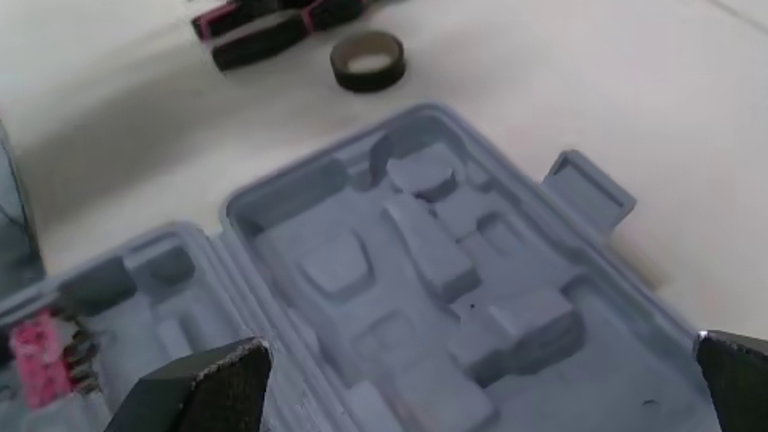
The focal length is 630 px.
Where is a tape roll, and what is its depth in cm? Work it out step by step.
Pixel: (378, 51)
Endpoints: (335, 73), (403, 51)
Apparent size = √((403 - 335)² + (73 - 51)²) = 71 px
True size ≈ 4.0 cm
Depth = focal length × true size / apparent size = 630 × 4.0 / 71 = 35.5 cm
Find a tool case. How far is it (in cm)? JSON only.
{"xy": [485, 386], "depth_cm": 22.6}
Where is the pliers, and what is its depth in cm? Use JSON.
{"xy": [325, 0], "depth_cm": 37.2}
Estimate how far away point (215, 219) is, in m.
0.298
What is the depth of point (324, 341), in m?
0.243
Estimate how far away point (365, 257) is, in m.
0.266
